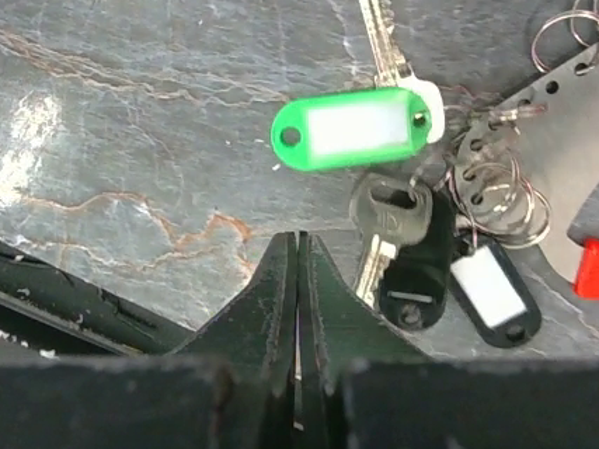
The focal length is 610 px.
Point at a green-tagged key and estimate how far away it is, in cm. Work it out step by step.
Position in the image: (364, 126)
Endpoints: (271, 140), (430, 118)
Size in the image = sqrt((430 - 271)^2 + (140 - 118)^2) = 161 px
Real size: about 4.9 cm
Distance = focal length * real size / size in the image = 610 * 4.9 / 161 = 18.6 cm
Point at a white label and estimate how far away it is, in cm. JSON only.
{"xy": [480, 275], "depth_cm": 19.9}
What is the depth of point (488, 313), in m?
0.203
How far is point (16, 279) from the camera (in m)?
0.197
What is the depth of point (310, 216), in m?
0.194
